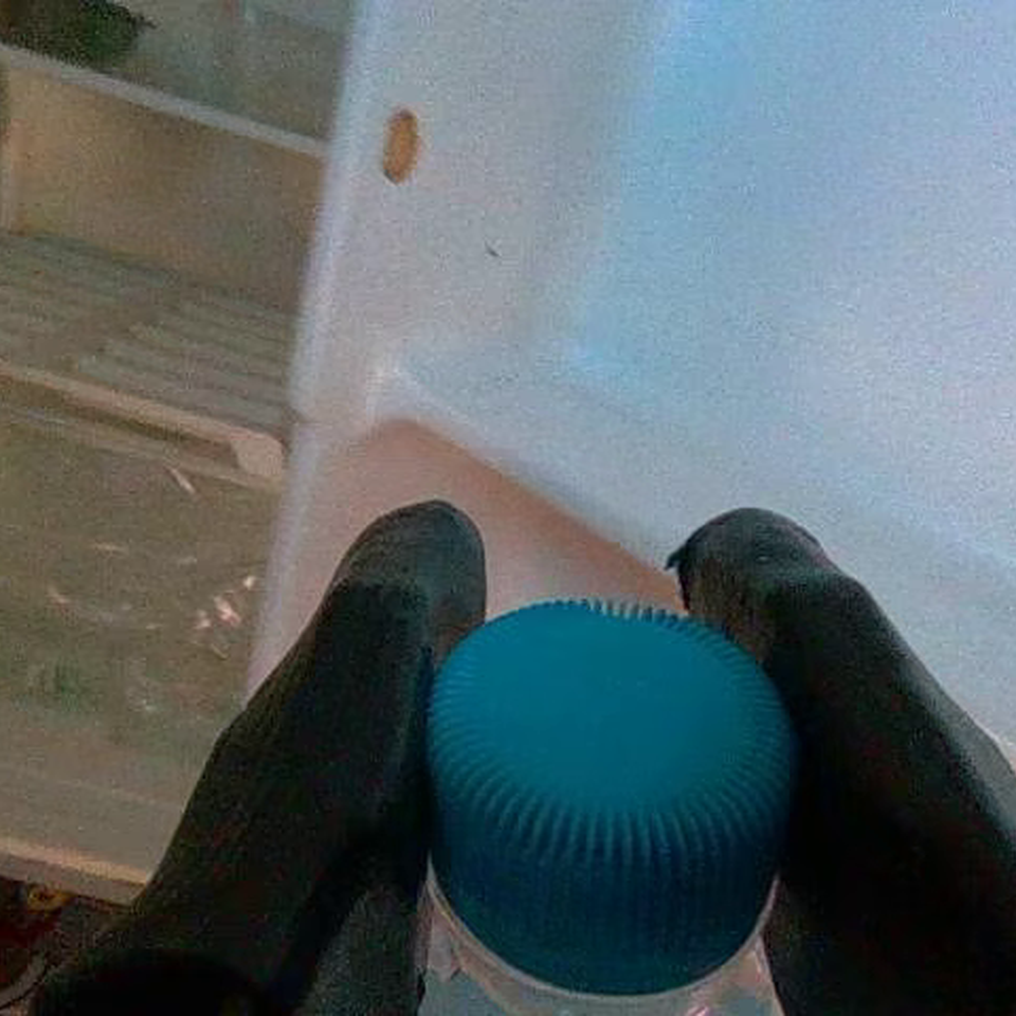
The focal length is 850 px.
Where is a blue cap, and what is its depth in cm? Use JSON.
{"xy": [614, 750], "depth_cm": 6.5}
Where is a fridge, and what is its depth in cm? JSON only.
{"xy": [219, 371], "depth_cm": 49.9}
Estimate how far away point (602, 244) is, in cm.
21.5
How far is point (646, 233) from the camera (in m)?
0.21
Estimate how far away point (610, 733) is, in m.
0.07
